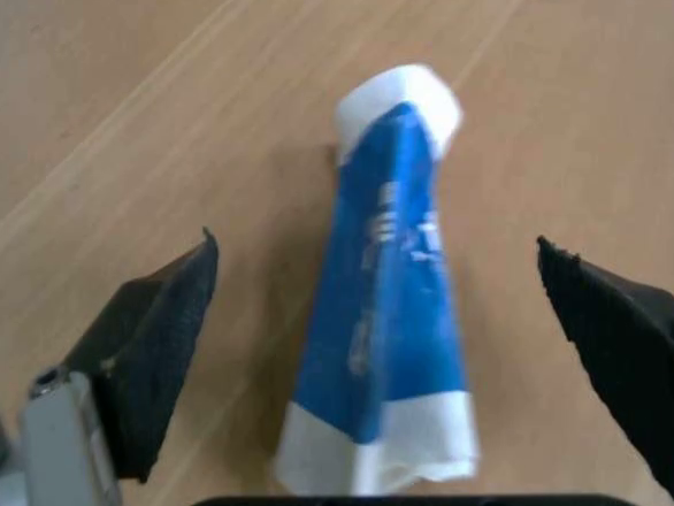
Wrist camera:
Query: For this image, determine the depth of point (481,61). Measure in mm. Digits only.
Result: 219
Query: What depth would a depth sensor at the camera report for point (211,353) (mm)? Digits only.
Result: 176
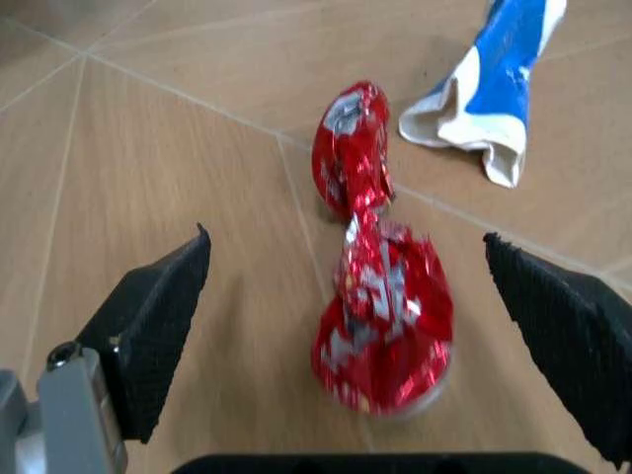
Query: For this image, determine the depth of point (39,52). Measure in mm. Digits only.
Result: 306
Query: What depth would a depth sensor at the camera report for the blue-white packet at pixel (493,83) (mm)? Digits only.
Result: 219
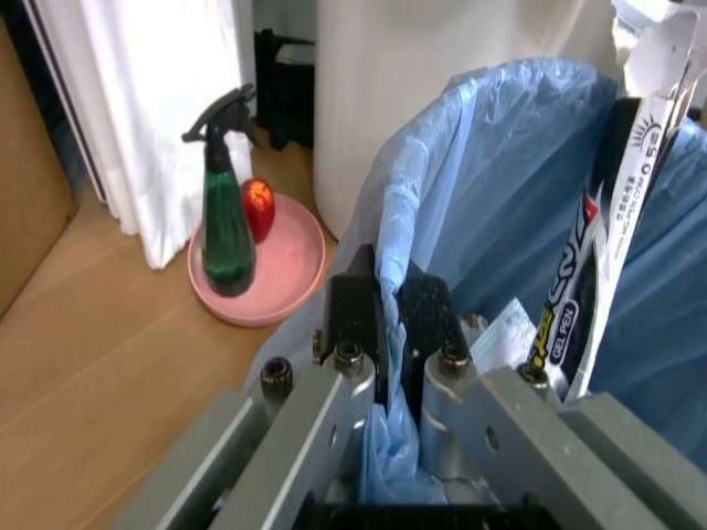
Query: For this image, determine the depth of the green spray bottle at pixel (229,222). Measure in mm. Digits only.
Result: 489
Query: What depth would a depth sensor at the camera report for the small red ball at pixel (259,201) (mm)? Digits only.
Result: 557
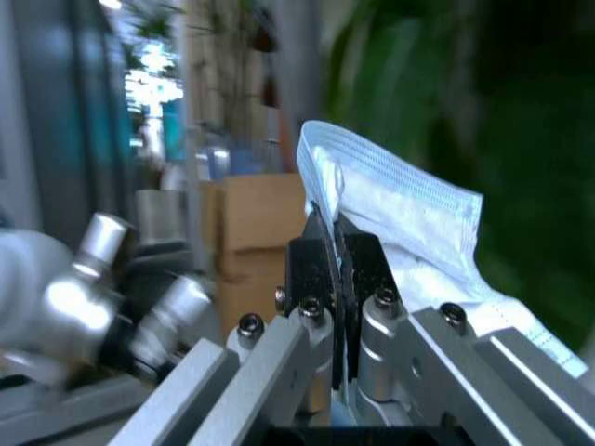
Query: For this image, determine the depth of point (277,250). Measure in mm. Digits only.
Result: 973
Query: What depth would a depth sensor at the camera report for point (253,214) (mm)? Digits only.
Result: 931
